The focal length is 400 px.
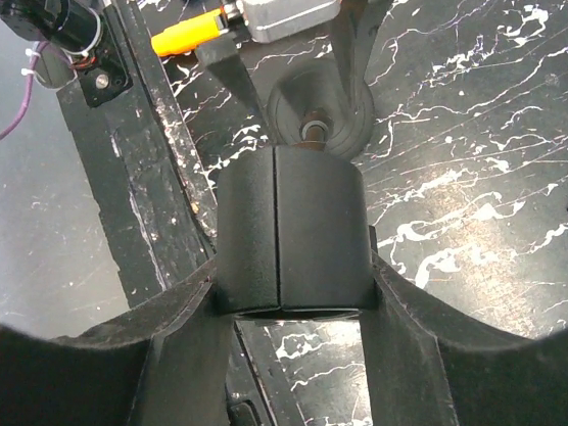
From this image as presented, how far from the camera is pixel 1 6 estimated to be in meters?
0.419

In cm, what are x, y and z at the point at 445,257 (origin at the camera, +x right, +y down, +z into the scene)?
(15.8, 4.4, 38.5)

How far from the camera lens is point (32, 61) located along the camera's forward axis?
0.577 m

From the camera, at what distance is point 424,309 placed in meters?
0.088

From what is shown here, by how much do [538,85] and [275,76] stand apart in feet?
0.893

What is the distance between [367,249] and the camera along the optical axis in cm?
11.6

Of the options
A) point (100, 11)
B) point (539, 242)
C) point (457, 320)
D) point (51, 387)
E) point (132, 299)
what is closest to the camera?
point (51, 387)

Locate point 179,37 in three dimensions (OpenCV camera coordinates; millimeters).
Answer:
(-123, -207, 472)

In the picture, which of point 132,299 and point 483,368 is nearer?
point 483,368

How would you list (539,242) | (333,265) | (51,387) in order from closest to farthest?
(51,387), (333,265), (539,242)

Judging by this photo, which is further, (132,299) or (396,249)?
(132,299)

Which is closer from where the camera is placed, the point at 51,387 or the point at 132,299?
the point at 51,387

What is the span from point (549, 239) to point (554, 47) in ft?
0.608

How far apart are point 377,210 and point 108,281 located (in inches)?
13.45

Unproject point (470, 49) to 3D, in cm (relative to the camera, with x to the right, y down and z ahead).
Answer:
(18.9, -16.6, 39.2)

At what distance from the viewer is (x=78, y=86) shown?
0.550 m

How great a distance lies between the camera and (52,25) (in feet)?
1.511

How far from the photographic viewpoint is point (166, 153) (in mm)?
502

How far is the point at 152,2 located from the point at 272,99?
0.231 metres

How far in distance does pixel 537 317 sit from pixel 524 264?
4.9 cm

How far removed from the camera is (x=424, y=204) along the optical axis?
0.396 meters

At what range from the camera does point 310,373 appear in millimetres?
420

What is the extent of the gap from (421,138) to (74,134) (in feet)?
1.468
